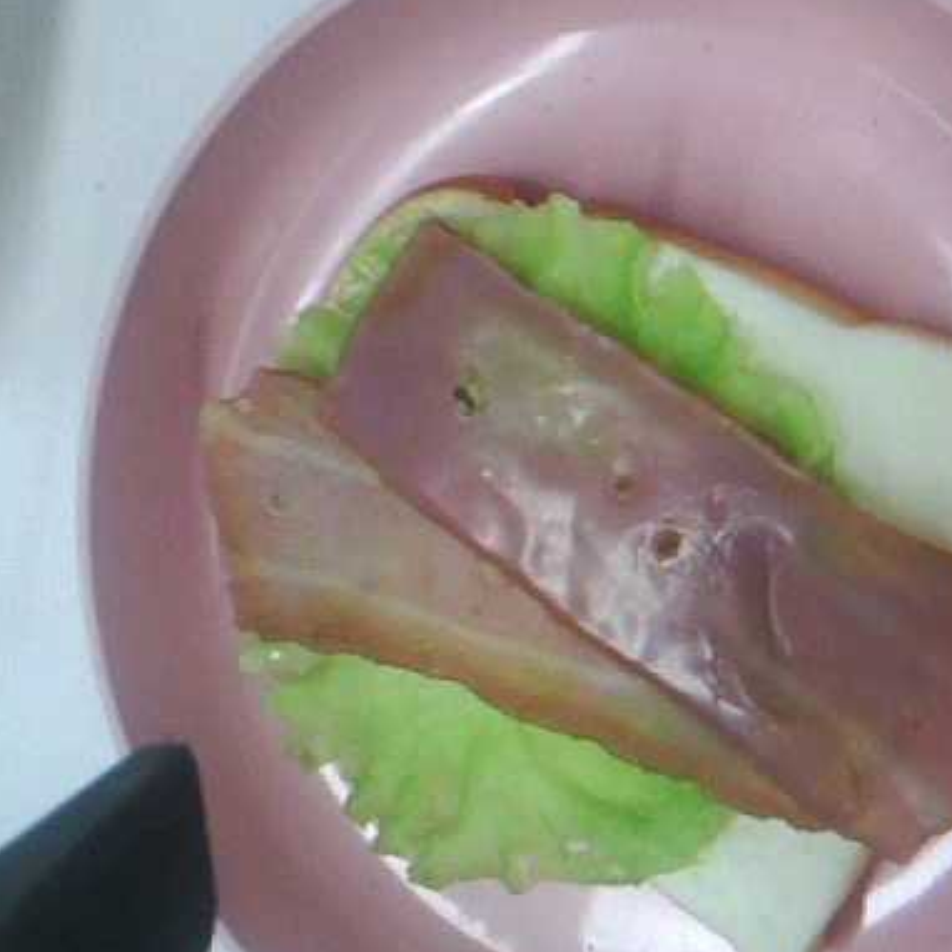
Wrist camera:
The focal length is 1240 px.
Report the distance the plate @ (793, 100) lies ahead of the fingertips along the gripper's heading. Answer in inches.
4.4 in

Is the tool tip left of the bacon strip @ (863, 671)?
yes

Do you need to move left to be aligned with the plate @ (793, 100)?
no

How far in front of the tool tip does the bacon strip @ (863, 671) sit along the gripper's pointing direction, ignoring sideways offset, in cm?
5.8 cm

